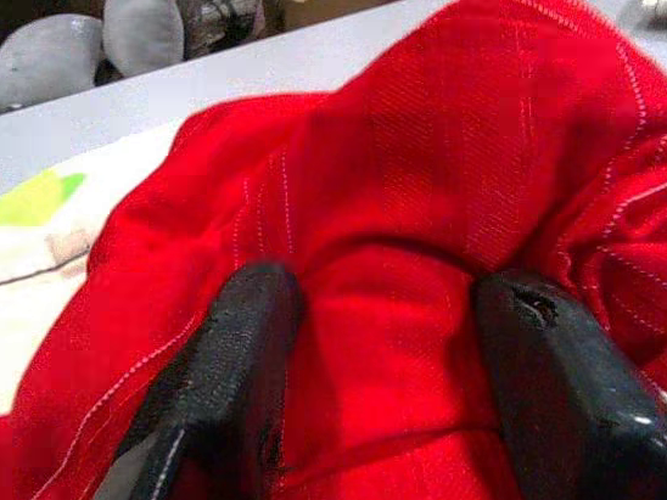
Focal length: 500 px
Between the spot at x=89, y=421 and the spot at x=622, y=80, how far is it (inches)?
Approximately 4.6 inches.
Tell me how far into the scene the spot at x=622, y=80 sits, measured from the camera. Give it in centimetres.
Approximately 8.6 centimetres.
